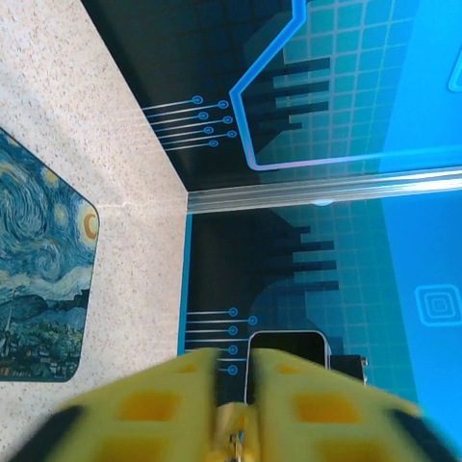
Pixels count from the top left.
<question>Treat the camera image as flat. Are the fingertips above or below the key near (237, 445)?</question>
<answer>above</answer>
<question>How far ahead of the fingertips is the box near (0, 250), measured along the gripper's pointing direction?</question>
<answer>10.0 centimetres</answer>
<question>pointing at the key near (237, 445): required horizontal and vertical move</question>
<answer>right 0.0 centimetres / down 1.8 centimetres</answer>
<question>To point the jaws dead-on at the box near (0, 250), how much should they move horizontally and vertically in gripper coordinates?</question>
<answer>left 12.5 centimetres / down 2.6 centimetres</answer>
